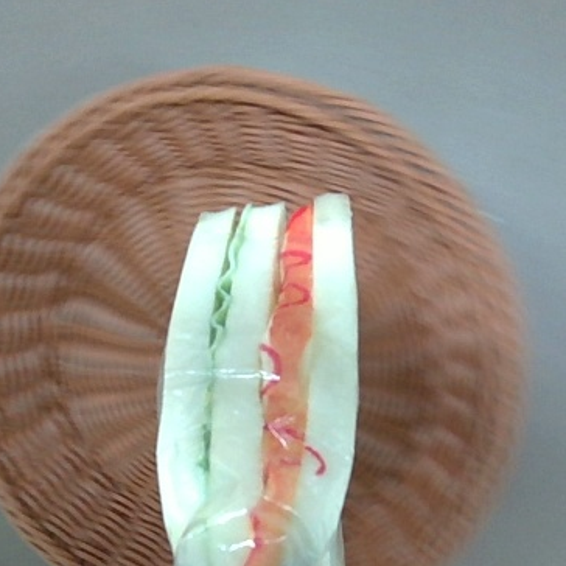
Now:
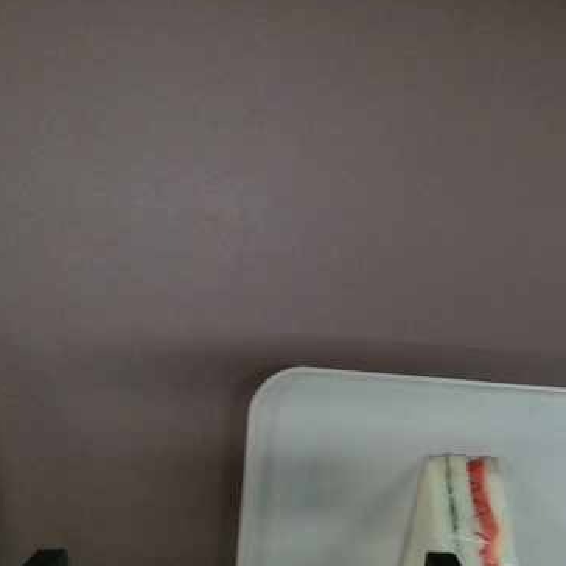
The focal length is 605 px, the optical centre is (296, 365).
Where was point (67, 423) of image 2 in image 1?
out of view
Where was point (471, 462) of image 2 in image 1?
out of view
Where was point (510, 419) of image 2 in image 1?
out of view
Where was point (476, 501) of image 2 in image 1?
out of view
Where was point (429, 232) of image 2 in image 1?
out of view
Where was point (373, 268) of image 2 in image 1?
out of view
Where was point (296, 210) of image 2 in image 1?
out of view
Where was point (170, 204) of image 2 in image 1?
out of view
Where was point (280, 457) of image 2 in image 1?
out of view
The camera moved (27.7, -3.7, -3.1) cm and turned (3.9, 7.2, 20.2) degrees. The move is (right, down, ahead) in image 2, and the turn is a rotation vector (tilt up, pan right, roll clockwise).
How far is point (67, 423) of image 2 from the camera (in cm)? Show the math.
Same point in image 1: out of view, so can't triangulate
Depth by eye ≈ 38.6 cm
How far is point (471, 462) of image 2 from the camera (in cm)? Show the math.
Same point in image 1: out of view, so can't triangulate
Depth by eye ≈ 40.6 cm
